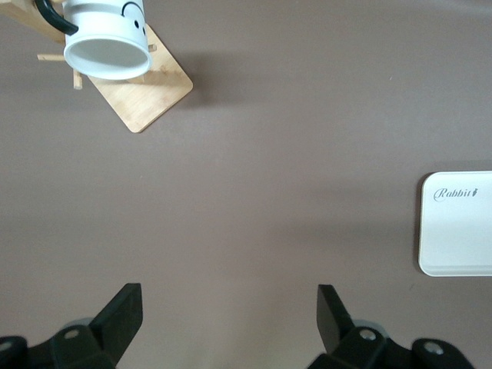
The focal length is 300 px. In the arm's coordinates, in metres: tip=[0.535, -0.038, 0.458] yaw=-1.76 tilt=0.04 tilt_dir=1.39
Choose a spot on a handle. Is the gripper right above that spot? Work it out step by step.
Handle: at (54, 18)
Where the gripper would land: (251, 197)
Error right in the image ≈ -0.188 m
Error up in the image ≈ 0.226 m
Image right, in the arm's axes = (cos(yaw), sin(yaw)) = (cos(-1.76), sin(-1.76)) = (-0.188, -0.982)
Image up, in the arm's axes = (-sin(yaw), cos(yaw)) = (0.982, -0.188)
Move = error right × image right + error up × image up = -0.188 × (-0.188, -0.982) + 0.226 × (0.982, -0.188) = (0.257, 0.142) m
Goal = tip + move = (0.535, -0.038) + (0.257, 0.142) = (0.792, 0.104) m
Length of the move = √(0.257² + 0.142²) = 0.294 m
Lined up (within 0.02 m)? 0.294 ≥ 0.02, so no
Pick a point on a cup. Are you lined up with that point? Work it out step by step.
Cup: at (91, 46)
Where the gripper would land: (251, 197)
Error right in the image ≈ -0.167 m
Error up in the image ≈ 0.207 m
Image right, in the arm's axes = (cos(yaw), sin(yaw)) = (cos(-1.76), sin(-1.76)) = (-0.188, -0.982)
Image up, in the arm's axes = (-sin(yaw), cos(yaw)) = (0.982, -0.188)
Move = error right × image right + error up × image up = -0.167 × (-0.188, -0.982) + 0.207 × (0.982, -0.188) = (0.235, 0.125) m
Goal = tip + move = (0.535, -0.038) + (0.235, 0.125) = (0.770, 0.087) m
Length of the move = √(0.235² + 0.125²) = 0.266 m
Lined up (within 0.02 m)? 0.266 ≥ 0.02, so no
